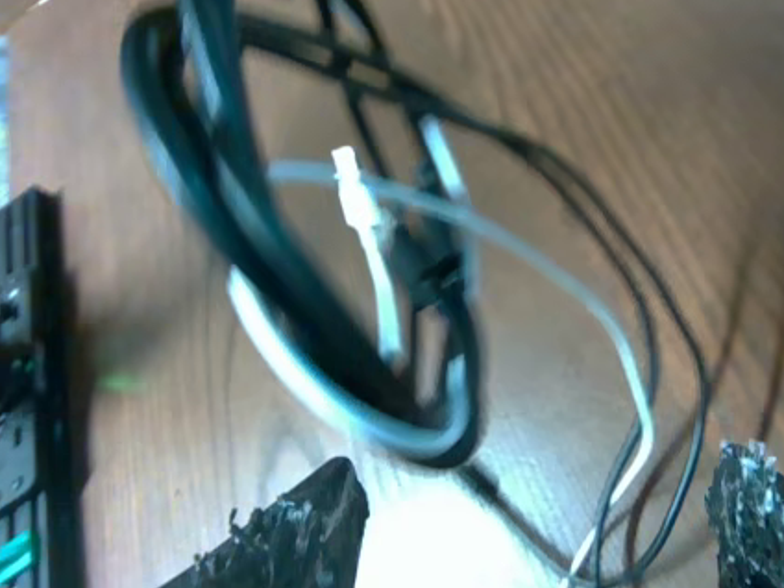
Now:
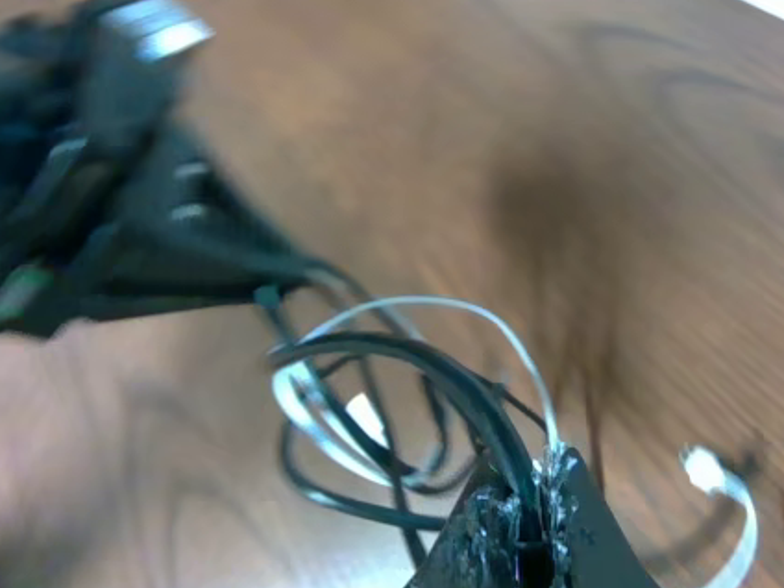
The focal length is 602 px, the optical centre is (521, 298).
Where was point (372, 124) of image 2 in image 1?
out of view
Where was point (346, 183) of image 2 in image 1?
[459, 17]
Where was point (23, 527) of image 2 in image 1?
[119, 303]
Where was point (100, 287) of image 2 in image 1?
moved
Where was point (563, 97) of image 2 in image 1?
out of view
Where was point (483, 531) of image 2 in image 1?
on the gripper
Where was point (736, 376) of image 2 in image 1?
out of view
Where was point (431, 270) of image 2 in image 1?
[527, 116]
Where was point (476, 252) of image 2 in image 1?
[579, 102]
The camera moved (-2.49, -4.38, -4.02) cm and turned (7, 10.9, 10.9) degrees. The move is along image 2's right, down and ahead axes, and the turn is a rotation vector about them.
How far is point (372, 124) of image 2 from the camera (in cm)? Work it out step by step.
In image 1: out of view, so can't triangulate
Estimated depth ≈ 52.8 cm
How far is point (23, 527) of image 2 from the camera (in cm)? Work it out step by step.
In image 1: (119, 303)
Lens distortion: small
With the camera's turn undone = (119, 303) rotated by (-7, -10.9, -10.9) degrees = (-65, 487)
Disparity in x = -65 - 23 = -88 px
Pixels from centre = -65 - 521 = -586 px
Depth = (focal length · move right - pixels from centre · move ahead) / disparity = (602 · (-2.49) - (-586) · (-4.02)) / (-88) = (-1498.98 - 2355.72) / (-88) = -3854.7 / (-88) = 43.8 cm
